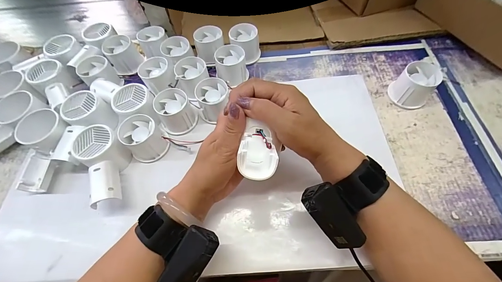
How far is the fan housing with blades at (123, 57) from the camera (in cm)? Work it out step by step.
Edge pixels: (110, 36), (136, 72)
True span ≈ 8.3 cm
Span in pixels = √((136 - 110)² + (72 - 36)²) = 44 px
Focal length ≈ 230 px
Distance from the camera = focal length × true span / span in pixels = 230 × 8.3 / 44 = 43.4 cm
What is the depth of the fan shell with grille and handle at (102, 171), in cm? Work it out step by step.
Edge pixels: (93, 124), (120, 199)
True span ≈ 11.2 cm
Span in pixels = √((120 - 93)² + (199 - 124)²) = 80 px
Distance from the camera = focal length × true span / span in pixels = 230 × 11.2 / 80 = 32.2 cm
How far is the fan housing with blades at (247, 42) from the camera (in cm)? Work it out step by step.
Edge pixels: (246, 22), (246, 64)
True span ≈ 7.7 cm
Span in pixels = 64 - 22 = 42 px
Distance from the camera = focal length × true span / span in pixels = 230 × 7.7 / 42 = 42.2 cm
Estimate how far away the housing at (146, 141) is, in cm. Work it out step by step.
Edge pixels: (125, 119), (159, 159)
True span ≈ 7.8 cm
Span in pixels = √((159 - 125)² + (159 - 119)²) = 52 px
Distance from the camera = focal length × true span / span in pixels = 230 × 7.8 / 52 = 34.5 cm
